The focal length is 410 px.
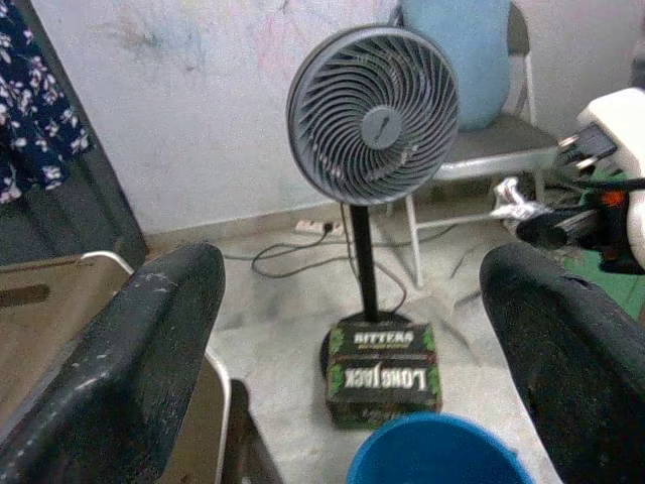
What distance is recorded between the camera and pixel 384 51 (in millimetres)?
553

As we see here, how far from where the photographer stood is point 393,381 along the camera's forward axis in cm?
84.4

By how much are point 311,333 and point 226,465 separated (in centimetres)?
66.6

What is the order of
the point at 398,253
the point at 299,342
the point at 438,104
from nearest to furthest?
1. the point at 438,104
2. the point at 299,342
3. the point at 398,253

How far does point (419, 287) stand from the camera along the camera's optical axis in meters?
1.206

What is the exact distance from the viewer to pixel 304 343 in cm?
110.1

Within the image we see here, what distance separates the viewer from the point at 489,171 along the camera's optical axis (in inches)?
40.67

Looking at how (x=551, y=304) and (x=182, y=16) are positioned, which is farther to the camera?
(x=182, y=16)

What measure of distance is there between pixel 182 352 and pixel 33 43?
44.87 inches

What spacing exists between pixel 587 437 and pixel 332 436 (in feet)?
3.062

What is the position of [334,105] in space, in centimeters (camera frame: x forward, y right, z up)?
(57.3, 1.3, 19.4)

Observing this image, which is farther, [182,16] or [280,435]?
[182,16]

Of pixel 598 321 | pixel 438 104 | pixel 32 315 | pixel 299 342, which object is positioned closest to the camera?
pixel 598 321

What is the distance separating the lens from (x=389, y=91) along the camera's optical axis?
1.899ft

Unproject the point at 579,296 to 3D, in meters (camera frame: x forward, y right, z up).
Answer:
(0.070, 0.044, -0.009)

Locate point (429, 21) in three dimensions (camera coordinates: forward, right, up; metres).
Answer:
(1.086, 0.280, 0.594)

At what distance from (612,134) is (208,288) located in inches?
9.79

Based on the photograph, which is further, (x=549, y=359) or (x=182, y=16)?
(x=182, y=16)

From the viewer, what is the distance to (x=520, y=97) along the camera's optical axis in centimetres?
123.5

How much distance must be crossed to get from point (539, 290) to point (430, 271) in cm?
121.5

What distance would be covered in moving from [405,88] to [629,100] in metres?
0.379

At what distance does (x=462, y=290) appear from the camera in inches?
46.55

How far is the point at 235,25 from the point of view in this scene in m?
1.151
